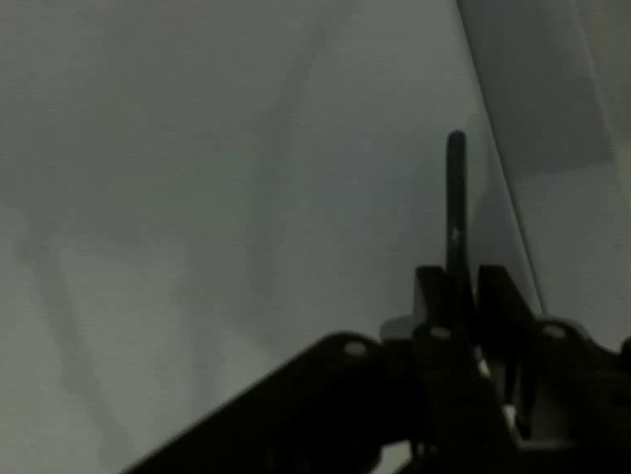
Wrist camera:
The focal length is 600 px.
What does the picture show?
A dim view of a dark robot gripper with a thin, dark, round-ended rod between its jaws, above a plain pale grey surface with faint shadows.
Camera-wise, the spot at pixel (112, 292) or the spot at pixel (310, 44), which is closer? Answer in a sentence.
It's the spot at pixel (310, 44).
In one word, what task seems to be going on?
Holding
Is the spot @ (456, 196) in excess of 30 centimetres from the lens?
No.
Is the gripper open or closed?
Nearly closed
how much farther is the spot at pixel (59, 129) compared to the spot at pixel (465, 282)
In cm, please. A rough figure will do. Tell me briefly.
Roughly 6 centimetres farther from the camera.
